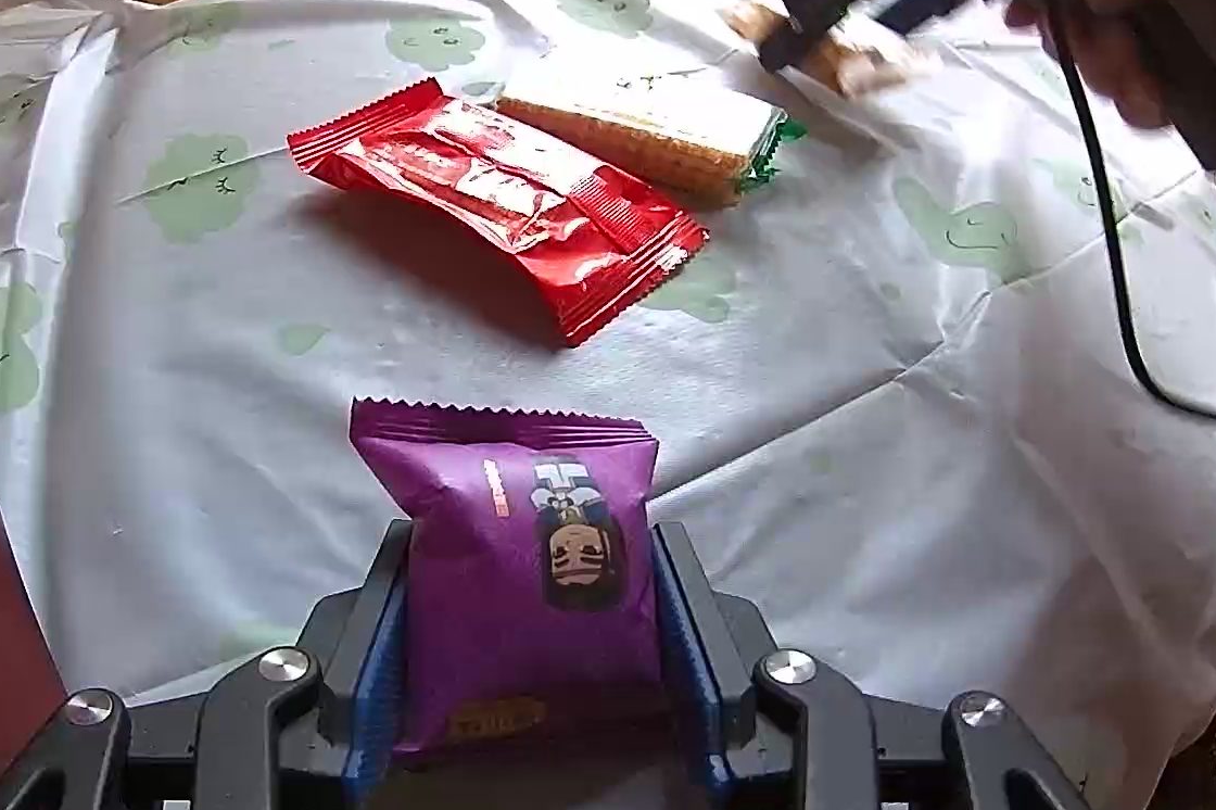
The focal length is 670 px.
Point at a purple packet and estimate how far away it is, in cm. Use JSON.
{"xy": [528, 600], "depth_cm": 9.2}
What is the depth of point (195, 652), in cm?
10.8
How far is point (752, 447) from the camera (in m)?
0.140
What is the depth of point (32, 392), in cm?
15.1
